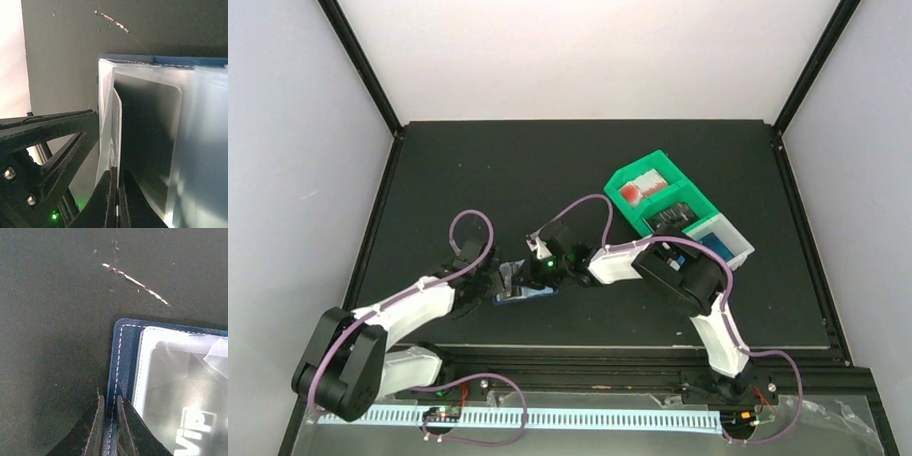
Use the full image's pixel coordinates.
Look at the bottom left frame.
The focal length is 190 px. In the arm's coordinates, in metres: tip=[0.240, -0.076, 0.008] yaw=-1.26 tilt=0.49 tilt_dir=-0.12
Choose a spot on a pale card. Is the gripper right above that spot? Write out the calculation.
Pale card: at (184, 390)
Spot straight below the gripper: (109, 406)
Offset right in the image: about 0.040 m
Offset up in the image: about 0.007 m
Image right, in the arm's axes = (cos(yaw), sin(yaw)) = (cos(-1.26), sin(-1.26)) = (0.306, -0.952)
Image up, in the arm's axes = (-sin(yaw), cos(yaw)) = (0.952, 0.306)
Move = offset right * image right + offset up * image up = 0.040 * (0.306, -0.952) + 0.007 * (0.952, 0.306) = (0.019, -0.036) m
Target = tip + move = (0.240, -0.076) + (0.019, -0.036) = (0.259, -0.112) m
Distance to move = sqrt(0.019^2 + (-0.036)^2) = 0.041 m
Lined up (within 0.02 m)? 0.041 >= 0.02, so no
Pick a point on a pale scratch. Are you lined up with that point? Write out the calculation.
Pale scratch: at (135, 282)
Spot straight below the gripper: (109, 406)
Offset right in the image: about 0.014 m
Offset up in the image: about 0.065 m
Image right, in the arm's axes = (cos(yaw), sin(yaw)) = (cos(-1.26), sin(-1.26)) = (0.306, -0.952)
Image up, in the arm's axes = (-sin(yaw), cos(yaw)) = (0.952, 0.306)
Move = offset right * image right + offset up * image up = 0.014 * (0.306, -0.952) + 0.065 * (0.952, 0.306) = (0.066, 0.007) m
Target = tip + move = (0.240, -0.076) + (0.066, 0.007) = (0.306, -0.069) m
Distance to move = sqrt(0.066^2 + 0.007^2) = 0.066 m
Lined up (within 0.02 m)? 0.066 >= 0.02, so no
